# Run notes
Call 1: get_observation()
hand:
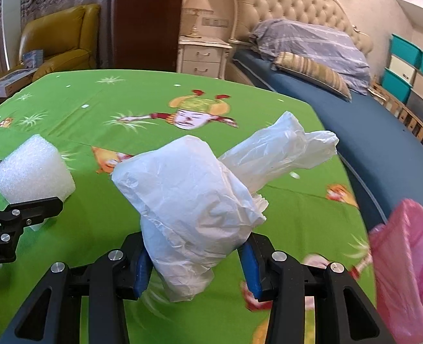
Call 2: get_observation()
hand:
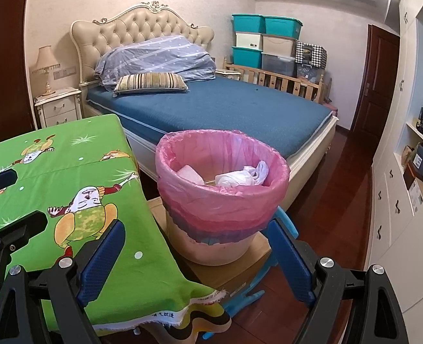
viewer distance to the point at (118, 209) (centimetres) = 25.9
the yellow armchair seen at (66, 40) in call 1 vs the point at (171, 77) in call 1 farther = yellow armchair seen at (66, 40) in call 1
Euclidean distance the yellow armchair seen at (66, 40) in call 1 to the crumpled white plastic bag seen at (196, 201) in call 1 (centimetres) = 174.1
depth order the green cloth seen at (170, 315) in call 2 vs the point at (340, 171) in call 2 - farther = point at (340, 171) in call 2
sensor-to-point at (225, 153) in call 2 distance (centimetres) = 46.4
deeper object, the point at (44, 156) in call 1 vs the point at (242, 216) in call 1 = point at (44, 156) in call 1
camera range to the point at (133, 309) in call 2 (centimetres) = 15.4
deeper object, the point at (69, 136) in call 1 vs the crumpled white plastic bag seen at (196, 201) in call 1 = point at (69, 136) in call 1
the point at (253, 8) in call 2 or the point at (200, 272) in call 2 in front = point at (200, 272) in call 2
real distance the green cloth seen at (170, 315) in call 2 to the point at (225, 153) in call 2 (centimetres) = 36.2
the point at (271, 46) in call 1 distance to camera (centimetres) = 126.5
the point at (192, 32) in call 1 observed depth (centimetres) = 143.1
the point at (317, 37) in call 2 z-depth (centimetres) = 257.8
